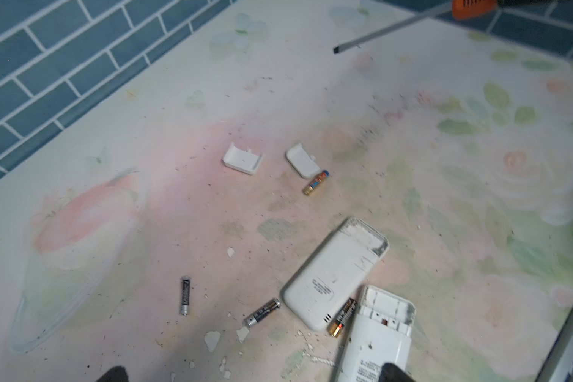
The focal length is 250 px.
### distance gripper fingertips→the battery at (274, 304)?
7.8 in, roughly.

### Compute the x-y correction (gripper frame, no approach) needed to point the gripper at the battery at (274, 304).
Move 1.2 in to the right and 4.5 in down.

